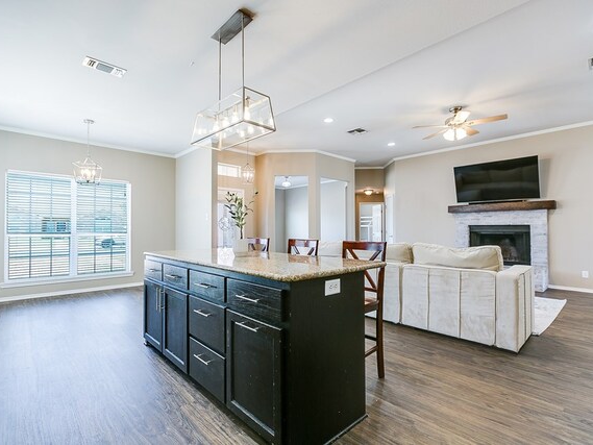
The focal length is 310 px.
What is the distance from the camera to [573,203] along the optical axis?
5.57m

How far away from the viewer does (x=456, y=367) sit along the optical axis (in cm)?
259

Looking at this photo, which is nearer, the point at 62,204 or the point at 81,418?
the point at 81,418

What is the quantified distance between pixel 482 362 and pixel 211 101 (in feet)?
13.4

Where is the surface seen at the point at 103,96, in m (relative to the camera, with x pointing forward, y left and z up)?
(3.75, 2.42, 1.58)

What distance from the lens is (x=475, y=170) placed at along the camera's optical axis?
6459 millimetres

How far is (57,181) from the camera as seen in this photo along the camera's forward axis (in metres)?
5.40

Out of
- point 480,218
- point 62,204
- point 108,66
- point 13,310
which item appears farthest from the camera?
point 480,218

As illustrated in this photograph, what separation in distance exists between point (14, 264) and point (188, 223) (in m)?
2.86

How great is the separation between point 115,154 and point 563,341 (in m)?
7.36

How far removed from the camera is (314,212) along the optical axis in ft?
22.0

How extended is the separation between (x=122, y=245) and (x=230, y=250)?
4072 millimetres

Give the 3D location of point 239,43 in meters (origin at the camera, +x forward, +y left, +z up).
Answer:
(2.67, 0.51, 1.57)

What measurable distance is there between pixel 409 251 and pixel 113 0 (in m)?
3.59

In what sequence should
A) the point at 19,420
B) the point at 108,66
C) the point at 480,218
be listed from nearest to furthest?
the point at 19,420
the point at 108,66
the point at 480,218

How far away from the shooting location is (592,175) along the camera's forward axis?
5382 millimetres

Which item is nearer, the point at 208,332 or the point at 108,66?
the point at 208,332

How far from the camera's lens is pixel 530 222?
5.92 metres

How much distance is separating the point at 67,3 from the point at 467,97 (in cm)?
442

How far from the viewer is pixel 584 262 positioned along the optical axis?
214 inches

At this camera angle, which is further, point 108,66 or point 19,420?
point 108,66

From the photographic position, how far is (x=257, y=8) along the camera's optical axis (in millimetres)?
2252

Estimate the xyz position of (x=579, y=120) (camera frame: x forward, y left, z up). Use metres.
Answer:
(5.29, -4.76, 1.72)
